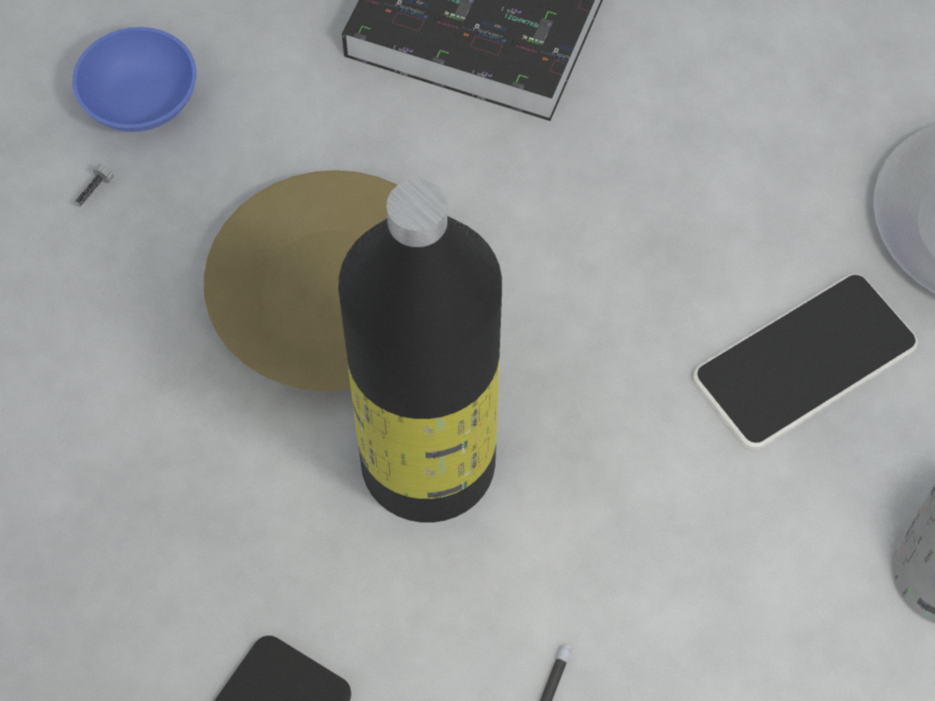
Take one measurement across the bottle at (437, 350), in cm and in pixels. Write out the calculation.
Physical size ≈ 8.5 cm
Edge pixels: (346, 350), (499, 350)
Size in the image = 499 − 346 = 153 px
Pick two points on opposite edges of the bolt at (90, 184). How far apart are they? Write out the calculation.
Physical size ≈ 3.3 cm
Edge pixels: (74, 202), (107, 168)
Size in the image = √((107 − 74)² + (202 − 168)²) = 47 px
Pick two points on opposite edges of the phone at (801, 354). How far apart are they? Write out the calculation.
Physical size ≈ 7.0 cm
Edge pixels: (778, 316), (832, 403)
Size in the image = √((832 − 778)² + (403 − 316)²) = 102 px
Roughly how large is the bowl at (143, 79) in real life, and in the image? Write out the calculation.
Physical size ≈ 8.7 cm
Edge pixels: (72, 79), (195, 79)
Size in the image = 195 − 72 = 123 px
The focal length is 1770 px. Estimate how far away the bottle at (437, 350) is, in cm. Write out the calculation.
Depth = focal length × physical size / size in the image = 1770 × 8.5 / 153 = 98.3 cm
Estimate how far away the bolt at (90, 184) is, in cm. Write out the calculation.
Depth = focal length × physical size / size in the image = 1770 × 3.3 / 47 = 124.3 cm
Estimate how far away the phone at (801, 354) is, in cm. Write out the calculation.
Depth = focal length × physical size / size in the image = 1770 × 7.0 / 102 = 121.5 cm
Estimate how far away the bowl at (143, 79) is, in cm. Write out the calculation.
Depth = focal length × physical size / size in the image = 1770 × 8.7 / 123 = 125.2 cm
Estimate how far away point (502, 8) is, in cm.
128.9
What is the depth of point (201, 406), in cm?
117.3
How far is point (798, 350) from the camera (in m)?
1.183
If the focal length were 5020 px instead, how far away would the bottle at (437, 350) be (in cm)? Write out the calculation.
Depth = focal length × physical size / size in the image = 5020 × 8.5 / 153 = 278.9 cm
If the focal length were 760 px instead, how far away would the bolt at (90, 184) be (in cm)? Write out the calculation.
Depth = focal length × physical size / size in the image = 760 × 3.3 / 47 = 53.4 cm
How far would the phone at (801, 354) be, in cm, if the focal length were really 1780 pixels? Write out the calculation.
Depth = focal length × physical size / size in the image = 1780 × 7.0 / 102 = 122.2 cm
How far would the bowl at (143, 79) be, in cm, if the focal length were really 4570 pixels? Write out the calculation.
Depth = focal length × physical size / size in the image = 4570 × 8.7 / 123 = 323.2 cm
